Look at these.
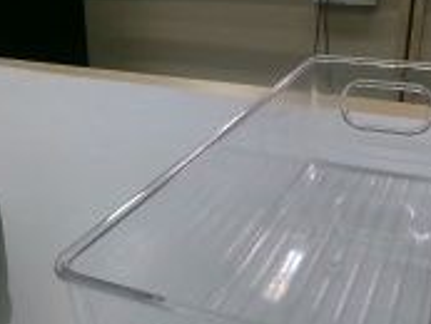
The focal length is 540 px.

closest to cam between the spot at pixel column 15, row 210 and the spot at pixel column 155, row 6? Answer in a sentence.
Between the spot at pixel column 15, row 210 and the spot at pixel column 155, row 6, the lens is nearest to the spot at pixel column 15, row 210.
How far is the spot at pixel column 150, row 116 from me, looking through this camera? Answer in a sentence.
The distance between the lens and the spot at pixel column 150, row 116 is 0.476 meters.
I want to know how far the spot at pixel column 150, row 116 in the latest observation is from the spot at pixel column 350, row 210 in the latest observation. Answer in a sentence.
Taking depth into account, the spot at pixel column 150, row 116 in the latest observation and the spot at pixel column 350, row 210 in the latest observation are 0.221 meters apart.
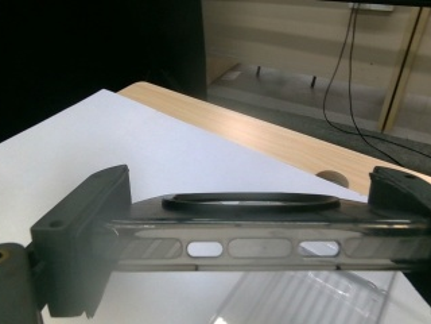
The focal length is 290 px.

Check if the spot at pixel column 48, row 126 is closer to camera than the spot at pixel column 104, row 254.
no
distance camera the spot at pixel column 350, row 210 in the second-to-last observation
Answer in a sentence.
The spot at pixel column 350, row 210 in the second-to-last observation has a depth from the camera of 0.315 meters.
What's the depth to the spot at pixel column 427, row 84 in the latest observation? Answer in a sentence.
Relative to the camera, the spot at pixel column 427, row 84 in the latest observation sits at a depth of 1.229 meters.
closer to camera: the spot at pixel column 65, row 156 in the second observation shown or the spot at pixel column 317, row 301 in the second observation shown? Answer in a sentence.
The nearer to the camera, of the spot at pixel column 65, row 156 in the second observation shown and the spot at pixel column 317, row 301 in the second observation shown, is the spot at pixel column 317, row 301 in the second observation shown.
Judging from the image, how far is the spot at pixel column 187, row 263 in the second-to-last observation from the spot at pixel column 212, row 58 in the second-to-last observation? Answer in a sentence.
The real-world distance between the spot at pixel column 187, row 263 in the second-to-last observation and the spot at pixel column 212, row 58 in the second-to-last observation is approximately 1.556 meters.
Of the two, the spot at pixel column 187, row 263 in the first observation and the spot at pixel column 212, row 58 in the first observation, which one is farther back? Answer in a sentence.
Out of the spot at pixel column 187, row 263 in the first observation and the spot at pixel column 212, row 58 in the first observation, the one further from the camera is the spot at pixel column 212, row 58 in the first observation.
